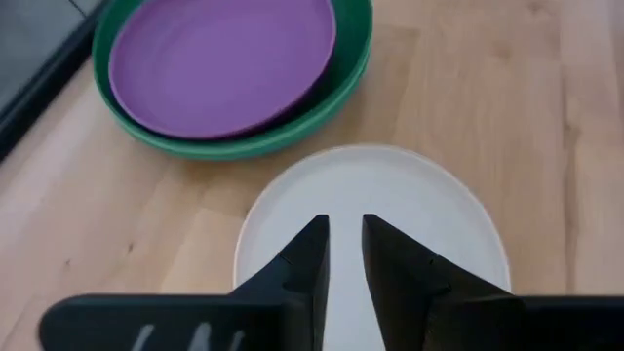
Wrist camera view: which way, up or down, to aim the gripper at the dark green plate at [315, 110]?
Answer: up
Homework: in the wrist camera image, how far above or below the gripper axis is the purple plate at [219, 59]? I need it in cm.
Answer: 5.9 up
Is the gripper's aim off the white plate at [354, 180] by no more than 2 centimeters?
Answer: nope
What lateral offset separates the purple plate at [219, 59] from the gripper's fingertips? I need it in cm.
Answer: 9.6 left
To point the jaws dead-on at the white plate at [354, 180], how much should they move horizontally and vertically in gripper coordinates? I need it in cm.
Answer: 2.3 right, then 3.7 down
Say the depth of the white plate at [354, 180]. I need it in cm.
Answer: 26.4
